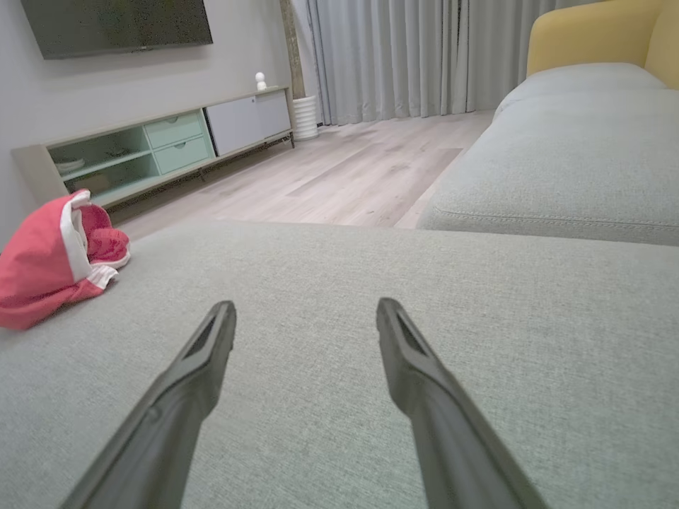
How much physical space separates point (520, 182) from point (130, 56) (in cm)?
248.4

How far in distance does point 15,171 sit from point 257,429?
7.424 ft

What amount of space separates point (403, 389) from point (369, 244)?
0.318 metres

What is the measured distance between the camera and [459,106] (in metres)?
3.474

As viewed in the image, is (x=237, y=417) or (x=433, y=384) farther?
(x=237, y=417)

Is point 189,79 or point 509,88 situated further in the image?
point 509,88

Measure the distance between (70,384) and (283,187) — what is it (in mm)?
1912

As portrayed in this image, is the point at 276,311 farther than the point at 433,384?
Yes

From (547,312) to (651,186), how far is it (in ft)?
1.277

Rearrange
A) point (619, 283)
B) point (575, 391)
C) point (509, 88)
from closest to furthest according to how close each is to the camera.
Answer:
point (575, 391)
point (619, 283)
point (509, 88)

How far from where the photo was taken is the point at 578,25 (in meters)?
2.193

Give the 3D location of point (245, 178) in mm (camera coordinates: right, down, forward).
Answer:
(-659, -533, 2430)

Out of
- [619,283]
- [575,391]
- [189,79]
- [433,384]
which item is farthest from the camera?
[189,79]

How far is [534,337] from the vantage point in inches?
9.02

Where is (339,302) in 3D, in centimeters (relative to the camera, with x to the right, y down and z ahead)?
(-0.1, 4.0, 28.9)

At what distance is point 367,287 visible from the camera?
11.98 inches

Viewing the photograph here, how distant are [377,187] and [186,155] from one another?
124.9cm

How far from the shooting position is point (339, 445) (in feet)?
0.586

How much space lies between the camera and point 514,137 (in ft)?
2.636

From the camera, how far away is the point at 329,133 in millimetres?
3646

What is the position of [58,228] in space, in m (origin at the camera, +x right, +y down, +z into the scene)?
(-0.303, -0.029, 0.344)

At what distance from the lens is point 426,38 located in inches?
131.89

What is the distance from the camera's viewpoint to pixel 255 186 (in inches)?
85.97
